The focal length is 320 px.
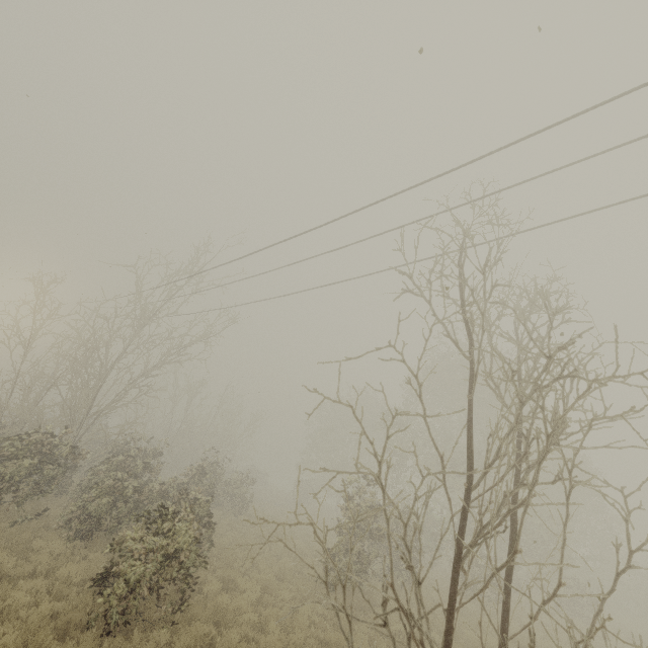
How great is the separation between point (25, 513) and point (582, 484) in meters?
16.1

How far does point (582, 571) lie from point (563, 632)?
1509 cm

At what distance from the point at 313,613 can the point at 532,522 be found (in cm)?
2046

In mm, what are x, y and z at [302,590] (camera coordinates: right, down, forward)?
(-742, 9096, 11047)

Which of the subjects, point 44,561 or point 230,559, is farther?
point 230,559

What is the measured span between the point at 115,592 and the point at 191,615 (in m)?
2.31

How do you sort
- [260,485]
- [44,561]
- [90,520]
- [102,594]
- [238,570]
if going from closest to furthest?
[102,594]
[44,561]
[90,520]
[238,570]
[260,485]

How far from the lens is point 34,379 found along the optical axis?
54.5 ft

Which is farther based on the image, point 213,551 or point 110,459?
point 110,459

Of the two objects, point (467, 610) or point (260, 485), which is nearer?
point (467, 610)

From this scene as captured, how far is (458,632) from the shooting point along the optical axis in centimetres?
1177

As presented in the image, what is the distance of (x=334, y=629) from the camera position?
988 cm

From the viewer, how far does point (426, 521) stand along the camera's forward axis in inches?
879

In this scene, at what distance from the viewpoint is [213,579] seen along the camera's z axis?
10438 mm

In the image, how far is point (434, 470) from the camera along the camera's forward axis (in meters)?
26.9

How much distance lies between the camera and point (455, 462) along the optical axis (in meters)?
21.8

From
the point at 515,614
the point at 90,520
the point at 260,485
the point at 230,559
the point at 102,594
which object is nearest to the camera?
the point at 102,594

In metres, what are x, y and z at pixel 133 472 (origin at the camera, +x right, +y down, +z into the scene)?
(-8.62, 6.70, 14.62)

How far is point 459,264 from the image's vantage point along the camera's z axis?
7.50m

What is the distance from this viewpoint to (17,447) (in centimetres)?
1065

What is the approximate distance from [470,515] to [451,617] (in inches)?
882
